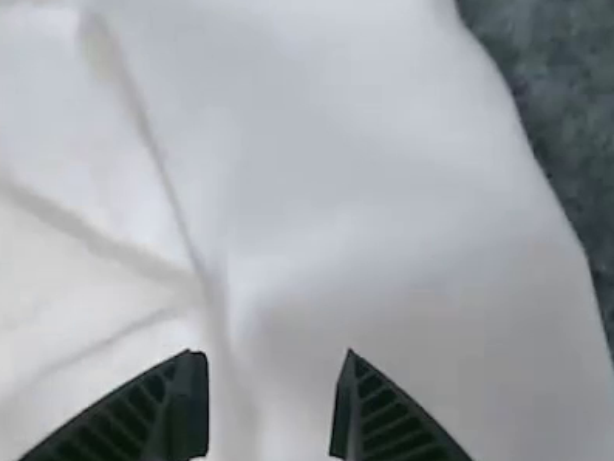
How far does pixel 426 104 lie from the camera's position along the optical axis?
13.4 centimetres

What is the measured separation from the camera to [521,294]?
0.494ft

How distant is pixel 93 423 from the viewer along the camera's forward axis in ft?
0.336

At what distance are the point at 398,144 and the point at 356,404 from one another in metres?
0.051

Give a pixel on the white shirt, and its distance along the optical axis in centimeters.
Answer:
(252,119), 13.2 centimeters

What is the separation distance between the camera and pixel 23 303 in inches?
5.64

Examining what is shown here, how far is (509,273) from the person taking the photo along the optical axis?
0.148 m

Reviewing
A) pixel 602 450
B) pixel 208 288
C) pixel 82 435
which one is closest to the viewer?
pixel 82 435

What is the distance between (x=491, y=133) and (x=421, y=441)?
62 mm

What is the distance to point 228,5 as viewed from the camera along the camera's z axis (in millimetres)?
124

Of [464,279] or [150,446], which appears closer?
[150,446]

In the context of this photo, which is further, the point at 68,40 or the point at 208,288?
the point at 208,288

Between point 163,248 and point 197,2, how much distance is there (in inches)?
1.90

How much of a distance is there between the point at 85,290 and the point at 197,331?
25 millimetres

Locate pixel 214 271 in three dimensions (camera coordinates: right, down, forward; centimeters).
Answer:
(-1.9, 0.9, 14.4)

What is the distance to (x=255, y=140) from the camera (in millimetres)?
134

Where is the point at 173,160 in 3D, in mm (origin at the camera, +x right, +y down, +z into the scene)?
(-26, -14, 134)

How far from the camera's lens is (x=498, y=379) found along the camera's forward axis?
0.511 ft
